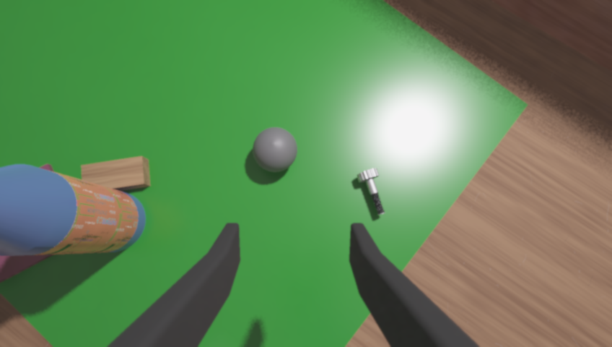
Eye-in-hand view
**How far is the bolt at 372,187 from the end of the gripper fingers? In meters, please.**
Something like 0.162 meters.

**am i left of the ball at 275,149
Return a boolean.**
False

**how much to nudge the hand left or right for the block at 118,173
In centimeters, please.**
Approximately 15.9 centimeters left.

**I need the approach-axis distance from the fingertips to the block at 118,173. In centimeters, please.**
Approximately 15.7 centimeters.

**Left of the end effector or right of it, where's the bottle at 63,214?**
Going by the photo, left.

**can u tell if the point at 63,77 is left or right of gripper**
I'm going with left.

